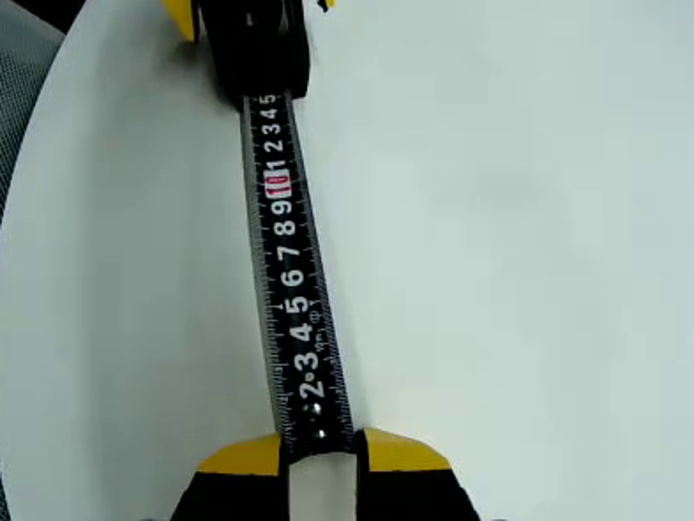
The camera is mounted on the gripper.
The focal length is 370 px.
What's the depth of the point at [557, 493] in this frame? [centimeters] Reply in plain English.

Relative to the camera, the point at [557, 493] sits at a depth of 11.7cm.

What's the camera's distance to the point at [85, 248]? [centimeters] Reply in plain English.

The camera sees the point at [85, 248] at a depth of 15.0cm.

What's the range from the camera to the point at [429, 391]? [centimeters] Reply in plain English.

The camera sees the point at [429, 391] at a depth of 13.3cm.

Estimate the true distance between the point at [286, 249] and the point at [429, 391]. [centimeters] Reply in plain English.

From the point at [286, 249] to the point at [429, 391] it is 7.5cm.

